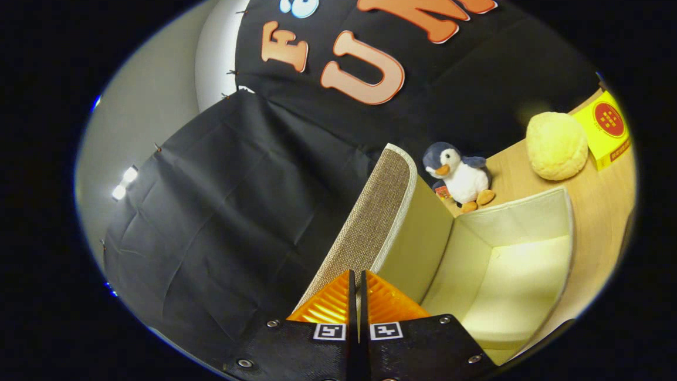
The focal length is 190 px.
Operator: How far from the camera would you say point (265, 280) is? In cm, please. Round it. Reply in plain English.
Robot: It's about 70cm away.
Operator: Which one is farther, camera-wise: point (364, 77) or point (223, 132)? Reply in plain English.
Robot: Point (223, 132) is farther.
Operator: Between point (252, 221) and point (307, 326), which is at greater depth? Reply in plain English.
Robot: Point (252, 221) lies farther out.
